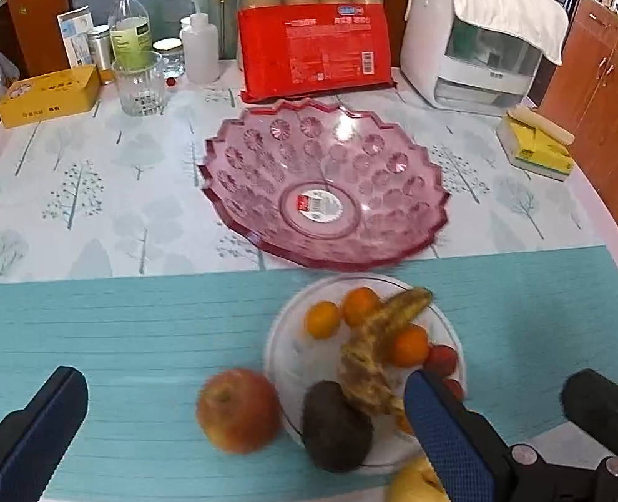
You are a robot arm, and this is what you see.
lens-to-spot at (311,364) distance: 0.344 m
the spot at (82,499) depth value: 0.229 m
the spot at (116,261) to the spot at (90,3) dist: 0.566 m
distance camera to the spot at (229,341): 0.346 m
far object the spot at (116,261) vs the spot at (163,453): the spot at (116,261)
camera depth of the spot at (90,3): 0.544 m
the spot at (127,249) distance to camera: 0.390 m
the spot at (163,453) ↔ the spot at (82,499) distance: 0.087 m
